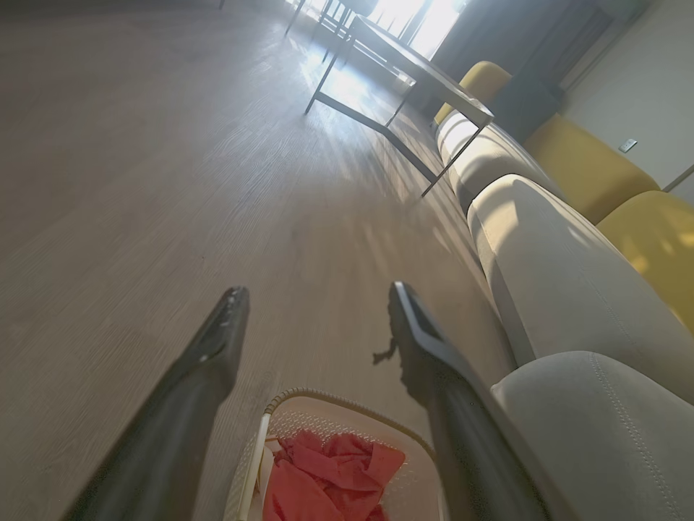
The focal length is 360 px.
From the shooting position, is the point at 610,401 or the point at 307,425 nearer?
the point at 307,425

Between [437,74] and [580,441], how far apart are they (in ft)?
4.78

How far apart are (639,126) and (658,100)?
247 mm

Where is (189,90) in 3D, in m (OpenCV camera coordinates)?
(-0.561, -0.609, 1.207)

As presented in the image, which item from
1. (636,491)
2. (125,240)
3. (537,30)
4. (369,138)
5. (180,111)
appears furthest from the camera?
(537,30)

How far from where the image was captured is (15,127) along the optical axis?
0.69m

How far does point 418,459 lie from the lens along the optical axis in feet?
1.76

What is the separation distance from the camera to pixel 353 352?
795 millimetres

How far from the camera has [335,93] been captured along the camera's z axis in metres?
2.08

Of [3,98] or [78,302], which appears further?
[3,98]

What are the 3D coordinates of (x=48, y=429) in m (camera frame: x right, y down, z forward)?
(-0.373, 0.212, 0.417)

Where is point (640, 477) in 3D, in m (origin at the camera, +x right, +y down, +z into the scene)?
(0.403, 0.299, 0.495)

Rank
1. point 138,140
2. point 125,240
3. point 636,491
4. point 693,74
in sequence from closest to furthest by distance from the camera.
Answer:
point 636,491
point 125,240
point 138,140
point 693,74

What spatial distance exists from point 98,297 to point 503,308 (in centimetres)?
115.3

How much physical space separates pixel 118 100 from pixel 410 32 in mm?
3091

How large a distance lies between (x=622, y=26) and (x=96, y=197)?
4182mm

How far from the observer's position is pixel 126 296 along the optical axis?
59.1 centimetres

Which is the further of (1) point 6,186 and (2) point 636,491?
(1) point 6,186

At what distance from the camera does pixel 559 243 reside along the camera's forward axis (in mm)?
1166

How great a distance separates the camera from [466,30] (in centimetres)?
308.6

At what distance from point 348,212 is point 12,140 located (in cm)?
88.8

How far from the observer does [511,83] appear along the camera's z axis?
99.00 inches

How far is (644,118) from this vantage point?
223.7 cm
